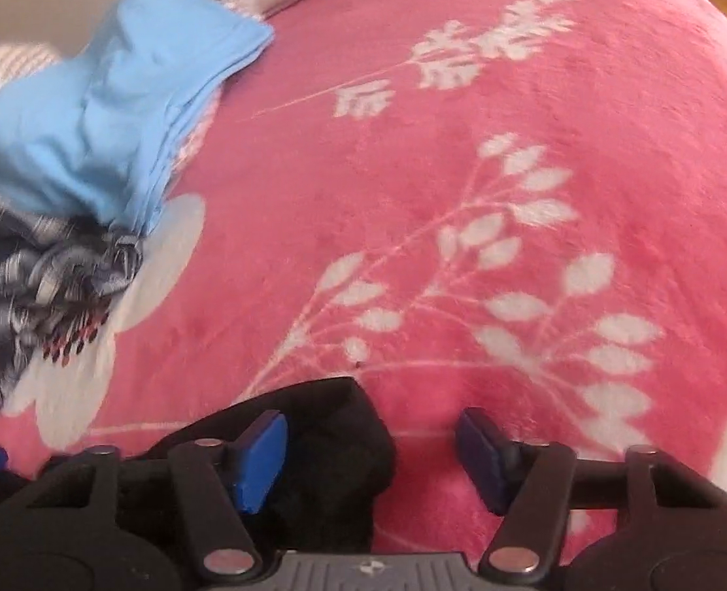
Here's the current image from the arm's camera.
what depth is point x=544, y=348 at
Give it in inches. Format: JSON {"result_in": 6.1}
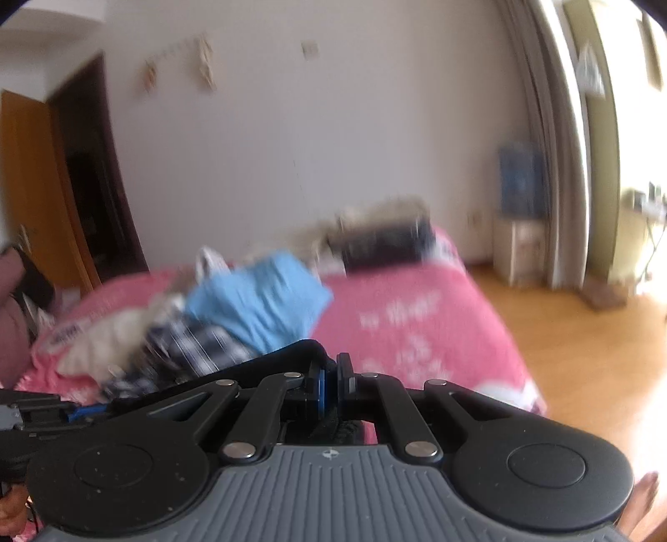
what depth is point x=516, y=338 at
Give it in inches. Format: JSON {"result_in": 44.2}
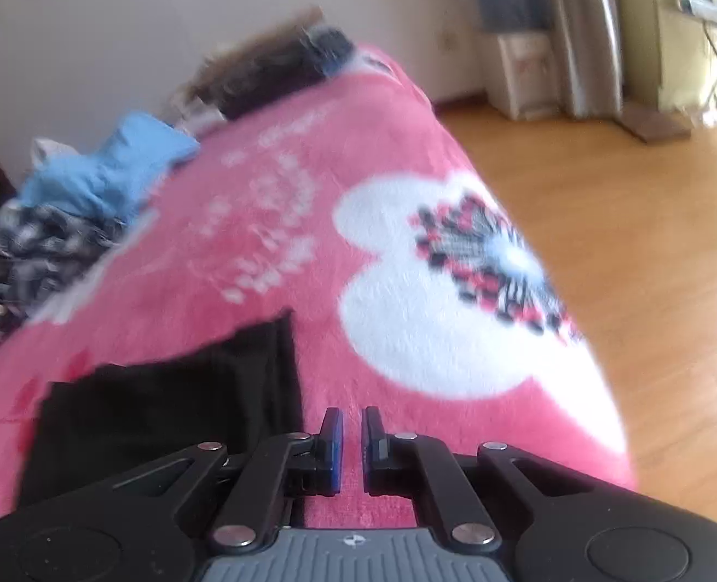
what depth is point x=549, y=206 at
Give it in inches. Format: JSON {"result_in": 38.0}
